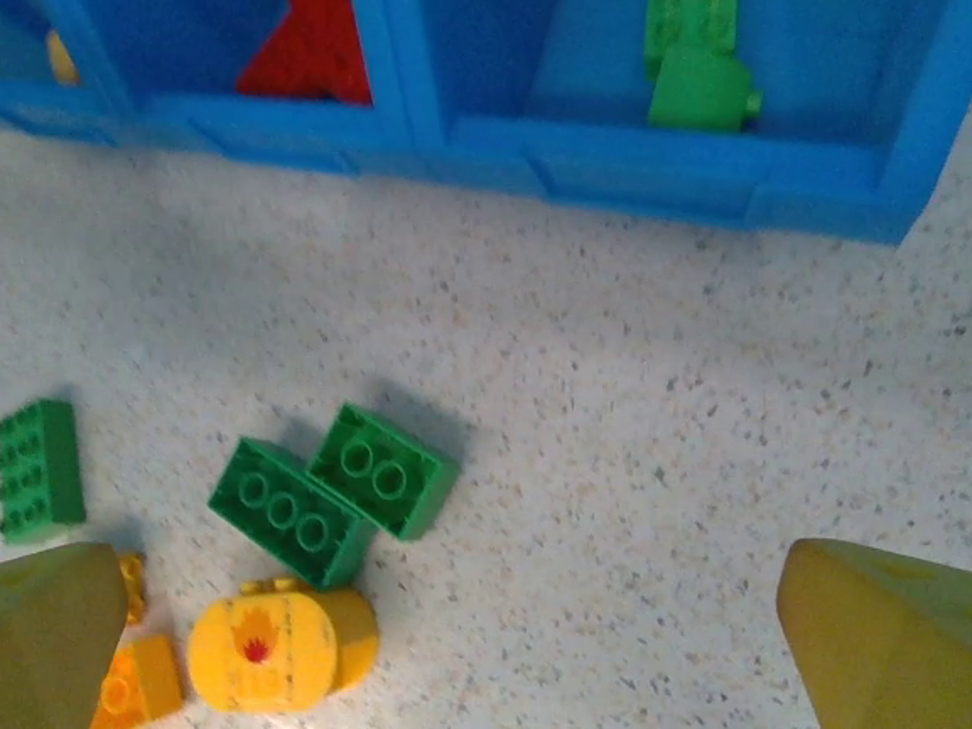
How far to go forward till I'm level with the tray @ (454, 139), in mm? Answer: 161
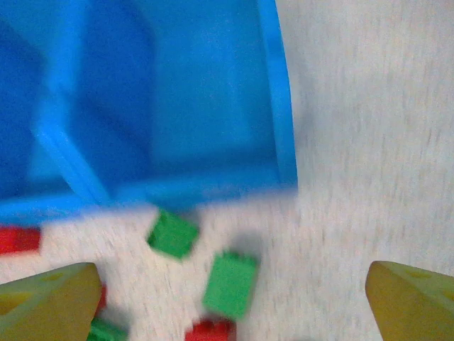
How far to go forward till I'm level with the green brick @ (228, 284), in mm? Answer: 75
